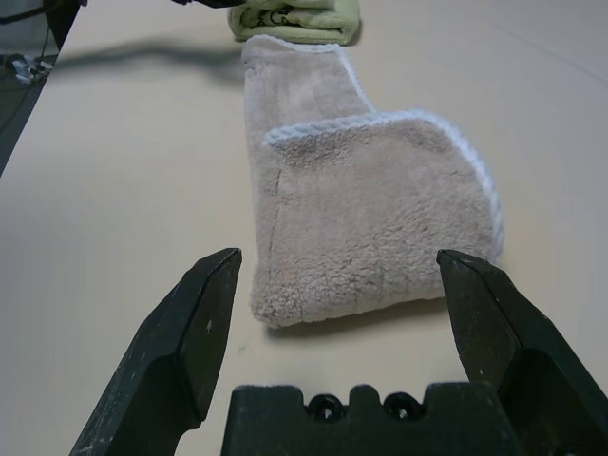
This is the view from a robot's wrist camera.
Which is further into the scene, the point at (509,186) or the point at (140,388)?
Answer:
point at (509,186)
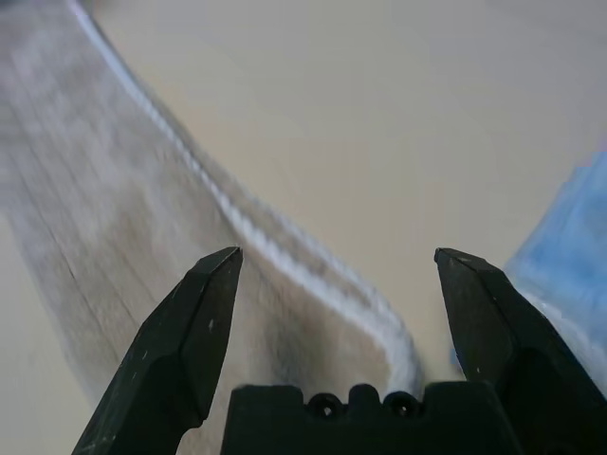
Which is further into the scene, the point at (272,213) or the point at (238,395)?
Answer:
point at (272,213)
